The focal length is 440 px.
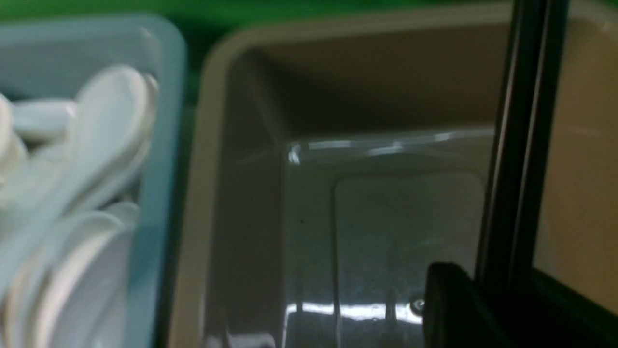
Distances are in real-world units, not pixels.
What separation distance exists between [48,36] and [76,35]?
17 mm

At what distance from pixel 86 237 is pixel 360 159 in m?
0.170

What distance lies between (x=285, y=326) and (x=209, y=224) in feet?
0.306

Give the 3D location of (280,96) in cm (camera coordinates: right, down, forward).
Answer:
(-2.4, -5.5, 28.3)

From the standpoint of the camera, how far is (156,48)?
0.251 meters

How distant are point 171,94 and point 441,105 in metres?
0.169

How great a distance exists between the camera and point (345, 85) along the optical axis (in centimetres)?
28.1

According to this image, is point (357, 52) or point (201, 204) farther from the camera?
point (357, 52)

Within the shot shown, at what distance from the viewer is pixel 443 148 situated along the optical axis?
0.295 m

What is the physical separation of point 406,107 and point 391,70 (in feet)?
0.101

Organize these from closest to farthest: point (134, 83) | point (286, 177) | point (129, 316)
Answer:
point (129, 316) → point (134, 83) → point (286, 177)

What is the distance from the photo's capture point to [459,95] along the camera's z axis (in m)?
0.284

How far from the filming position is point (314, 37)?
0.826 ft

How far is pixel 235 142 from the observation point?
0.239m

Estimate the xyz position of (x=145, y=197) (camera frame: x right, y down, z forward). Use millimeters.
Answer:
(-82, 8, 208)

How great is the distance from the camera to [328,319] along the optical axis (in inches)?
10.26

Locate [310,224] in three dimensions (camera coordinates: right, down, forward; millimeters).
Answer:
(-5, 28, 283)

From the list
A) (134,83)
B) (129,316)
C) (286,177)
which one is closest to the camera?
(129,316)

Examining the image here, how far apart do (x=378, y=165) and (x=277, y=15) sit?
11.5 centimetres

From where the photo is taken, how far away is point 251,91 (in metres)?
0.263

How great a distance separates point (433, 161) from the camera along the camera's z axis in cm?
29.1

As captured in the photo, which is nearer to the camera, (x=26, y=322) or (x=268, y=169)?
(x=26, y=322)

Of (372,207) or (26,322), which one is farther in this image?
(372,207)
